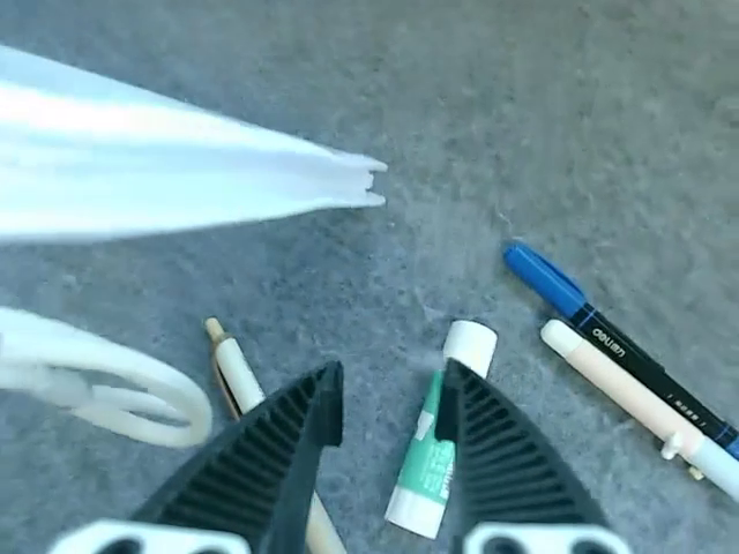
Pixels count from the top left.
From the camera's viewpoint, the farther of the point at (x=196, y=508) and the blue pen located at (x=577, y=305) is the blue pen located at (x=577, y=305).
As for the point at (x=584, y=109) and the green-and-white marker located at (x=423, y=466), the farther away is the point at (x=584, y=109).
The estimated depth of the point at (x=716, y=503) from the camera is 7.9 inches.
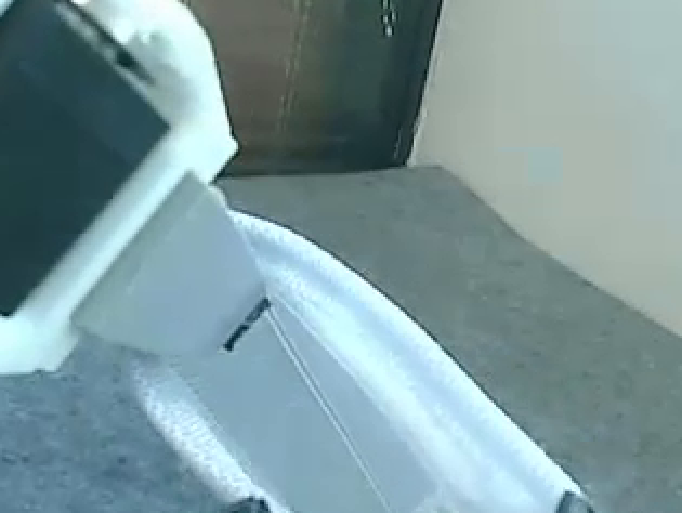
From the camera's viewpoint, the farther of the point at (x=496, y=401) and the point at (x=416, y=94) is the point at (x=416, y=94).
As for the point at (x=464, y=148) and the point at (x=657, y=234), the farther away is the point at (x=464, y=148).
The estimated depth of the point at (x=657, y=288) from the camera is 23.0 inches.
